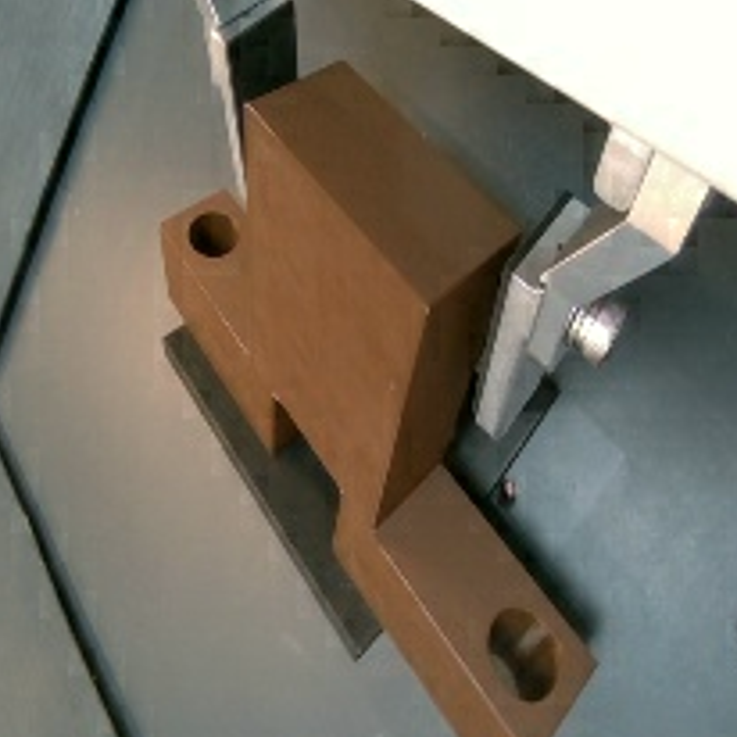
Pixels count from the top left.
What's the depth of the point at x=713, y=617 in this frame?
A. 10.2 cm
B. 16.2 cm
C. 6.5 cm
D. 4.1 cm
B
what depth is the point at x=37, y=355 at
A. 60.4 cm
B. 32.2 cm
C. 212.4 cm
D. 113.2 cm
B
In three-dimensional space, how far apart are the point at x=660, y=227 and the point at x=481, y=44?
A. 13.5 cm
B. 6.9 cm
A
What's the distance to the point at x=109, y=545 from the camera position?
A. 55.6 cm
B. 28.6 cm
B
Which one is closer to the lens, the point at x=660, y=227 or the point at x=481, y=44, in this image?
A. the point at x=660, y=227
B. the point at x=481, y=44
A
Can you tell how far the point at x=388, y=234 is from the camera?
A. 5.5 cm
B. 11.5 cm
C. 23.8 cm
B
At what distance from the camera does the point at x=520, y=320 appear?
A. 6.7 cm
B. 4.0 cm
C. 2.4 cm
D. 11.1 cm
D
